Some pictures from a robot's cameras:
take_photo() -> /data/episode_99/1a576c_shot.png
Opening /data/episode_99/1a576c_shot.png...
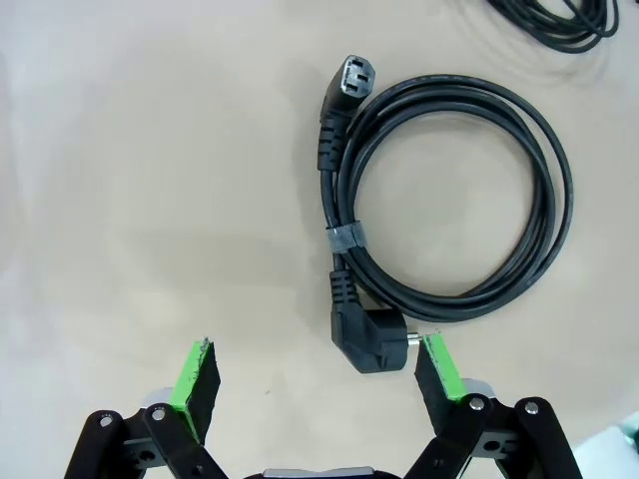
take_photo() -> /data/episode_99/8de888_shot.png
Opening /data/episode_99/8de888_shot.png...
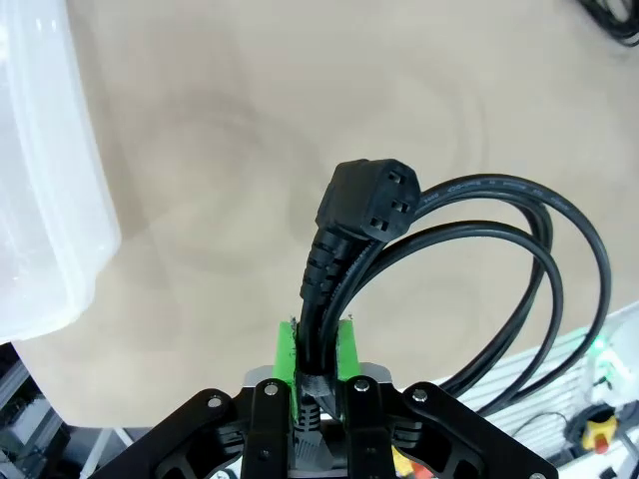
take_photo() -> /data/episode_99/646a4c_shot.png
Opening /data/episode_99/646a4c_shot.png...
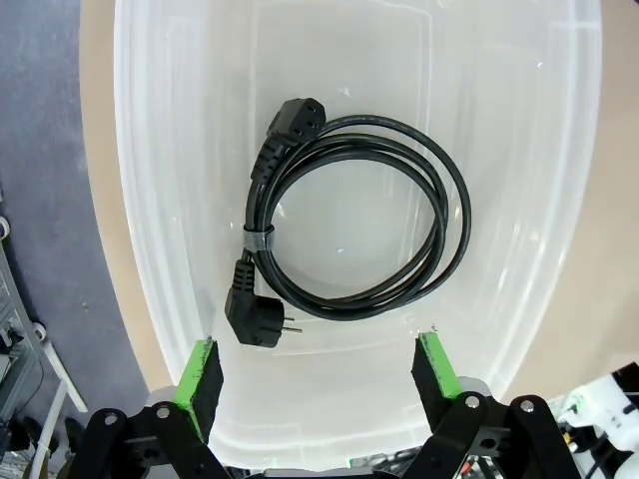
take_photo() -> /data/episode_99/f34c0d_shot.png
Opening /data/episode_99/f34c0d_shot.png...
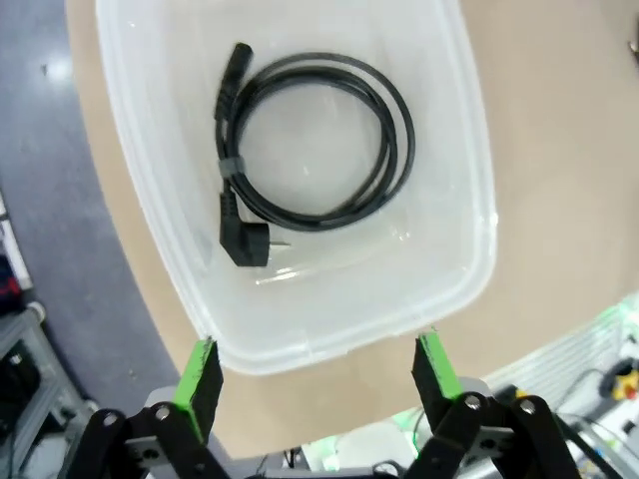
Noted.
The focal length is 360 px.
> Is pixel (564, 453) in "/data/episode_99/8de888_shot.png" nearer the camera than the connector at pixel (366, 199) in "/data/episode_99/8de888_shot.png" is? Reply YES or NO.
NO
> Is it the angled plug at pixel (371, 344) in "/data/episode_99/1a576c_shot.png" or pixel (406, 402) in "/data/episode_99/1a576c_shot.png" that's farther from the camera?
Looks like pixel (406, 402) in "/data/episode_99/1a576c_shot.png".
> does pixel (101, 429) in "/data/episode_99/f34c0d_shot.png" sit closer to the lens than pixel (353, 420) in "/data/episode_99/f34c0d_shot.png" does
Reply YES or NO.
YES
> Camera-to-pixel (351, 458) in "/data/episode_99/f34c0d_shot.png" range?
Around 578mm.
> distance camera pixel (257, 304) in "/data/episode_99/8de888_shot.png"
Around 336mm.
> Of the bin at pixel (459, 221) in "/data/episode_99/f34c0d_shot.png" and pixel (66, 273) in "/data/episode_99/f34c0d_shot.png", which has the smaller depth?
That would be the bin at pixel (459, 221) in "/data/episode_99/f34c0d_shot.png".
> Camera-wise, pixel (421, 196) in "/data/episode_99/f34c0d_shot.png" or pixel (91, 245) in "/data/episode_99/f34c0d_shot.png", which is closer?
Pixel (421, 196) in "/data/episode_99/f34c0d_shot.png", it seems.
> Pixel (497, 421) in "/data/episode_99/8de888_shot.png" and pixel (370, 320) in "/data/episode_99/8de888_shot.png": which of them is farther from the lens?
Pixel (497, 421) in "/data/episode_99/8de888_shot.png".
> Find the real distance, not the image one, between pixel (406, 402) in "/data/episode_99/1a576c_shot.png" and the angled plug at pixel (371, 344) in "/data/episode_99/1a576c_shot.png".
Close to 76mm.
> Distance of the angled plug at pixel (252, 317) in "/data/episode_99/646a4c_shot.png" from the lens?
The angled plug at pixel (252, 317) in "/data/episode_99/646a4c_shot.png" sits about 237mm away.
